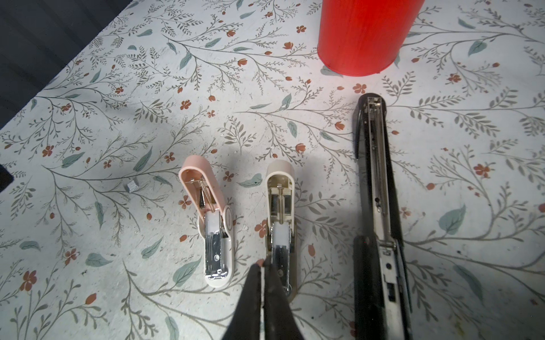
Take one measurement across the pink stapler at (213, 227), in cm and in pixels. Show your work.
Actual size: about 11.0 cm
Edge pixels: (195, 155), (227, 282)
Size in the image = sqrt((227 - 195)^2 + (282 - 155)^2) = 131 px
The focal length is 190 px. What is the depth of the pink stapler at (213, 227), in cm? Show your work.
Distance from the camera = focal length * actual size / size in the image = 190 * 11.0 / 131 = 16.0 cm
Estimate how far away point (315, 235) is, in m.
0.181
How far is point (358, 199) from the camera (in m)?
0.191
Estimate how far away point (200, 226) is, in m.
0.176
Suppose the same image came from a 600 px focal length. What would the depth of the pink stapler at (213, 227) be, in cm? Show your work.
Distance from the camera = focal length * actual size / size in the image = 600 * 11.0 / 131 = 50.4 cm
